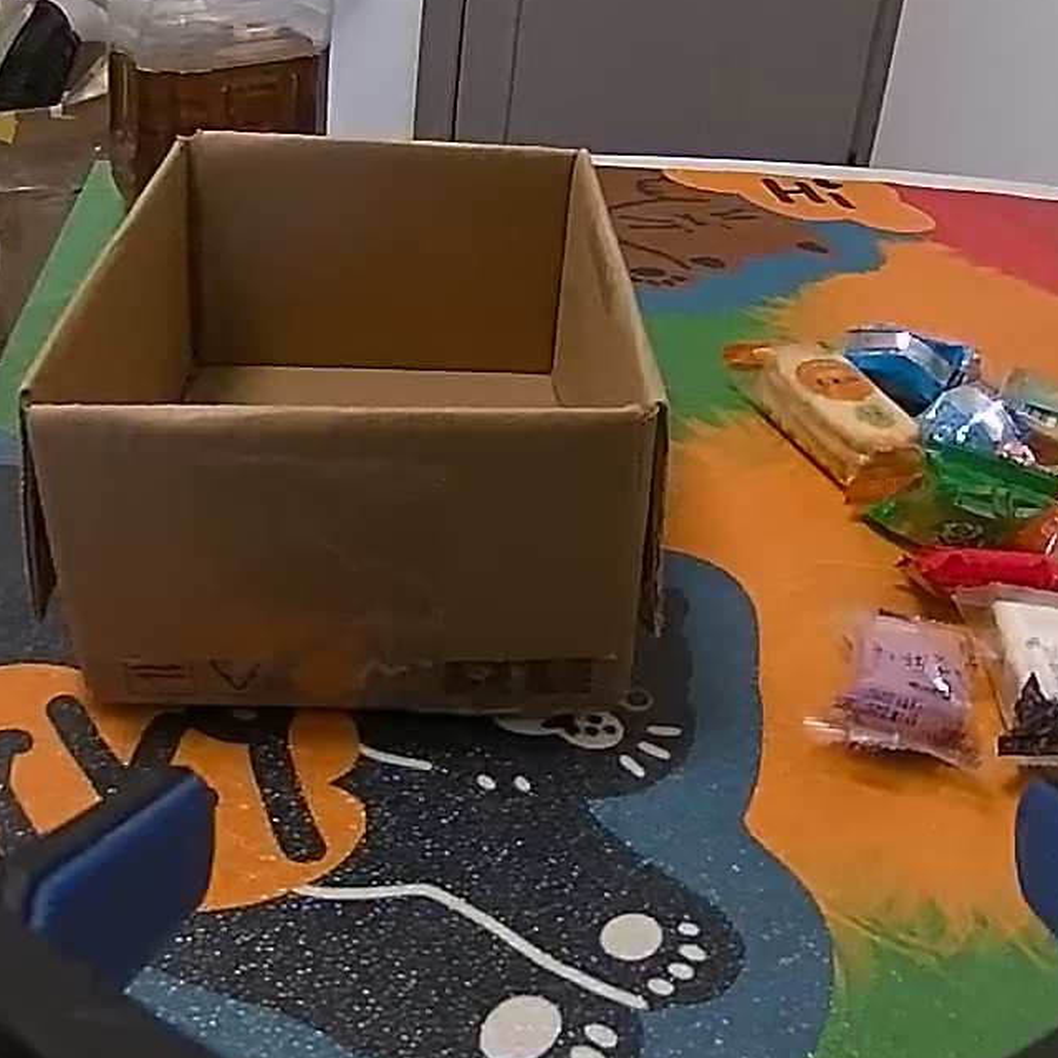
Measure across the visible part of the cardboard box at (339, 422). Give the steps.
Actual size ≈ 14.9 cm
Endpoints: (23, 416), (665, 430)
Apparent size = √((665 - 23)² + (430 - 416)²) = 642 px
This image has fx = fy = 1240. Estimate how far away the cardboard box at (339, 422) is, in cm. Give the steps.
Distance from the camera = focal length × actual size / apparent size = 1240 × 14.9 / 642 = 28.8 cm
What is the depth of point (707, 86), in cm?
217.0
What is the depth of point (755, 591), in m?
0.403
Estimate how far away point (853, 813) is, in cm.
32.6
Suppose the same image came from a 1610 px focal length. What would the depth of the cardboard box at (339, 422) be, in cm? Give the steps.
Distance from the camera = focal length × actual size / apparent size = 1610 × 14.9 / 642 = 37.4 cm
